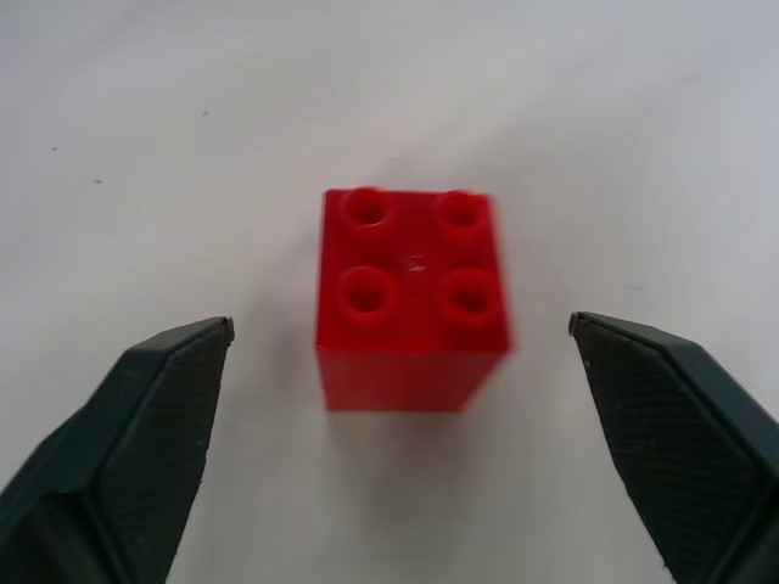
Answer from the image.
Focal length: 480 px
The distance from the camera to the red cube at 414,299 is 8.7 centimetres.
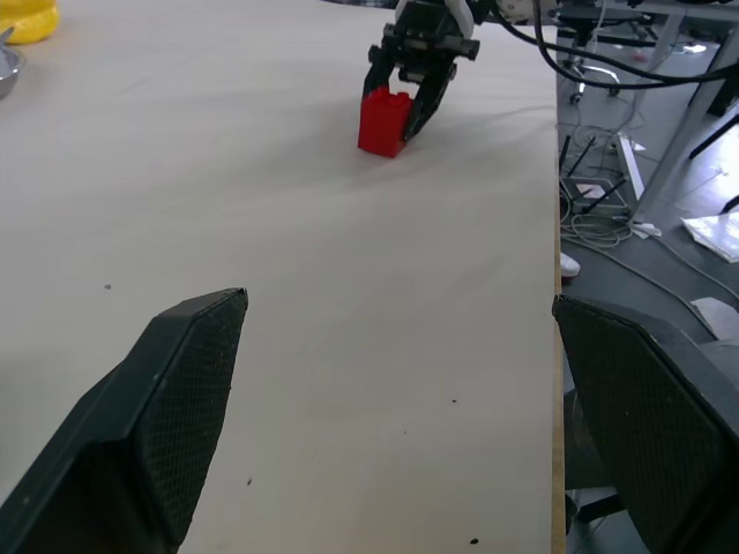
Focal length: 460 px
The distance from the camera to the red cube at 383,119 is 33.6 centimetres.
